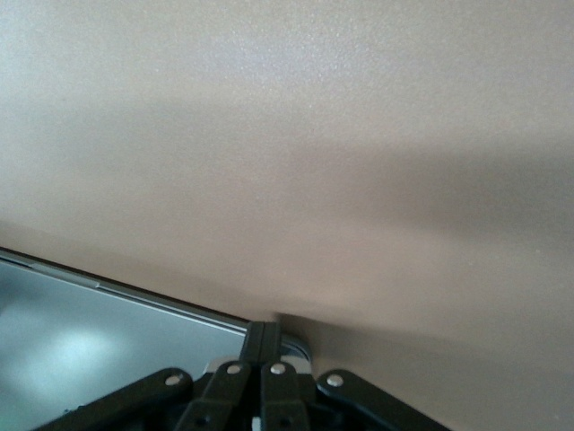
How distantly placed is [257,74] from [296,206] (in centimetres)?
5.7

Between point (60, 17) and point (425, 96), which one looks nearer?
point (425, 96)

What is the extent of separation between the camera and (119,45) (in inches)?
6.28

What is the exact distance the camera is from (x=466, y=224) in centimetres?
13.0

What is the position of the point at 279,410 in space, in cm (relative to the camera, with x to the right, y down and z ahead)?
(-0.3, 5.0, 8.9)

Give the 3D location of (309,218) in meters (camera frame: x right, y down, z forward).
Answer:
(0.009, 0.001, 0.150)

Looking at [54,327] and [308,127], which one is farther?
[54,327]

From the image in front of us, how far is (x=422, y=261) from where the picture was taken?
0.455 feet

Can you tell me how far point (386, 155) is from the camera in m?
0.13

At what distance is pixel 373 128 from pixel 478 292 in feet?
0.25

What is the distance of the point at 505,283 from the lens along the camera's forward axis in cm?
13.1

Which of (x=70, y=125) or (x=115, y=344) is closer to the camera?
(x=70, y=125)

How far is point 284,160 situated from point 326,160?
0.02 m

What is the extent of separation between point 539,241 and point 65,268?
0.24m

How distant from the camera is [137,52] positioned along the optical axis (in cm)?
15.7

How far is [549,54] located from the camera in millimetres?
109

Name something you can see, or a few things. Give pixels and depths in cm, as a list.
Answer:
- laptop (91, 333): 20.7 cm

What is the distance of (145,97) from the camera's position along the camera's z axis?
16.2 cm
